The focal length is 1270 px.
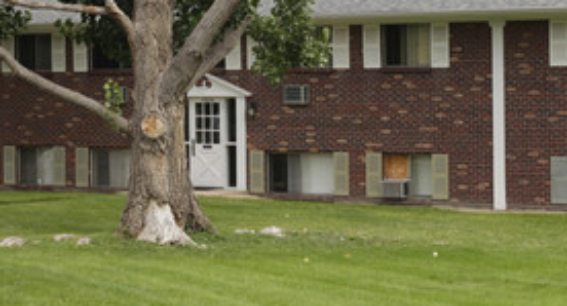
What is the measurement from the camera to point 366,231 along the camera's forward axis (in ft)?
68.5

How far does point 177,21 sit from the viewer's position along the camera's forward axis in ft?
69.0

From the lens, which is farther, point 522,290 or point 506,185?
point 506,185

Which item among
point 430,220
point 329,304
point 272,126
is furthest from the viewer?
point 272,126

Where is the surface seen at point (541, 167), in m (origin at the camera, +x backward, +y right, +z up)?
(-25.28, 5.16, -0.29)

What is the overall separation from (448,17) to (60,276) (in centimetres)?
1392

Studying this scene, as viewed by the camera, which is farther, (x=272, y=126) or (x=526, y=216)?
(x=272, y=126)

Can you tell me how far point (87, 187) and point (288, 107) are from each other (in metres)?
5.84

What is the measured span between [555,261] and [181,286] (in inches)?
198

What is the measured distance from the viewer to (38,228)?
807 inches

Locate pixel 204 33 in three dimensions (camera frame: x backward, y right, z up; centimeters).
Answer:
(-1767, -110, 165)

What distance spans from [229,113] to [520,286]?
1667 centimetres

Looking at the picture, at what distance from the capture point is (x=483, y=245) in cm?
1836

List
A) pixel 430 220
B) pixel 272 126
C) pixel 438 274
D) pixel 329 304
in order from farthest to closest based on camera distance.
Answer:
pixel 272 126, pixel 430 220, pixel 438 274, pixel 329 304

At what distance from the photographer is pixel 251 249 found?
1684cm

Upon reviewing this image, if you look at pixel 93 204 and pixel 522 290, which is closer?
pixel 522 290

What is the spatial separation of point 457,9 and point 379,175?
4.10 meters

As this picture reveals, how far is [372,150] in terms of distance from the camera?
89.0 ft

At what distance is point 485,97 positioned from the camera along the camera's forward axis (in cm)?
2579

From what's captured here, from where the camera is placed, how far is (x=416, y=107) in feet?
87.2

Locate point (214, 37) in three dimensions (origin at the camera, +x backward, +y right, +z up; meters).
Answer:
(-18.17, -0.98, 1.64)

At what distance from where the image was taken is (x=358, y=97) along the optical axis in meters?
27.2

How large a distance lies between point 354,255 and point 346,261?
649 mm
